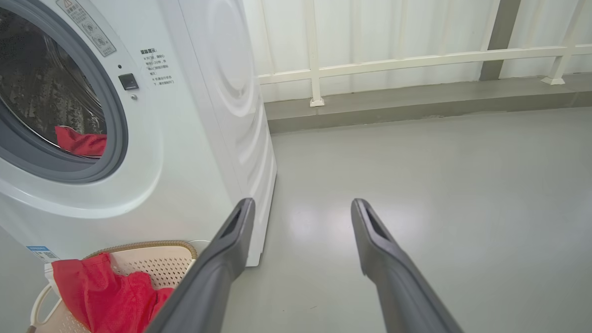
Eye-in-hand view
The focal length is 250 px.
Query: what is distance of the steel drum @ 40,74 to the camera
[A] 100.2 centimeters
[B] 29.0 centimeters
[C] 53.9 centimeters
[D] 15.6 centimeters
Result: [C] 53.9 centimeters
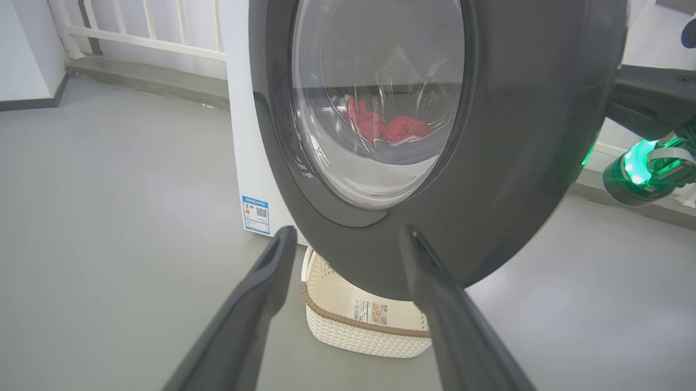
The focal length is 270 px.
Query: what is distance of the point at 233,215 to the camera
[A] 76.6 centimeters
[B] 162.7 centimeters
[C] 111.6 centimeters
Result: [A] 76.6 centimeters
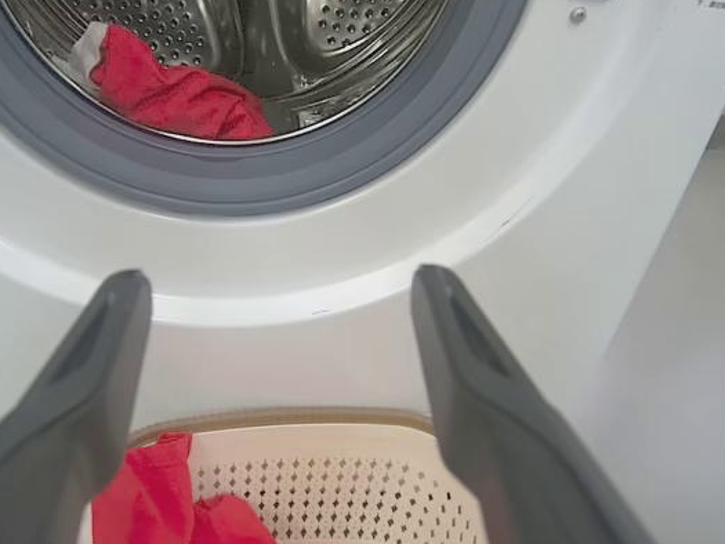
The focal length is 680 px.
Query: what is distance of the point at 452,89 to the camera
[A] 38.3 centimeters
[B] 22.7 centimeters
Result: [A] 38.3 centimeters
